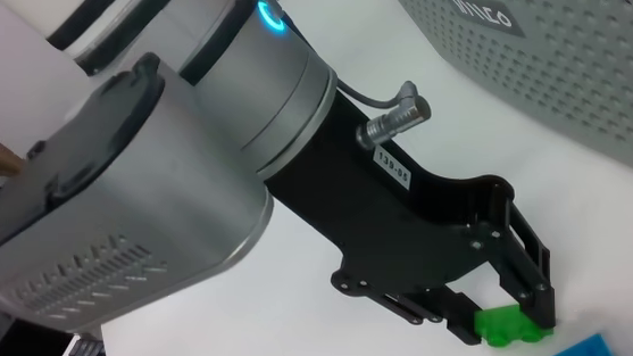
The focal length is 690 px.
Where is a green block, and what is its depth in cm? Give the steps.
Pixel: (501, 326)
Endpoints: (510, 307), (515, 339)
Apparent span = √((515 − 510)² + (339 − 307)²) = 32 px
True span ≈ 1.5 cm
Depth = focal length × true span ÷ apparent span = 690 × 1.5 ÷ 32 = 32.3 cm
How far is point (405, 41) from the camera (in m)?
0.53
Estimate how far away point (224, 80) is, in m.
0.20
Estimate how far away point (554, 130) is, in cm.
38.1
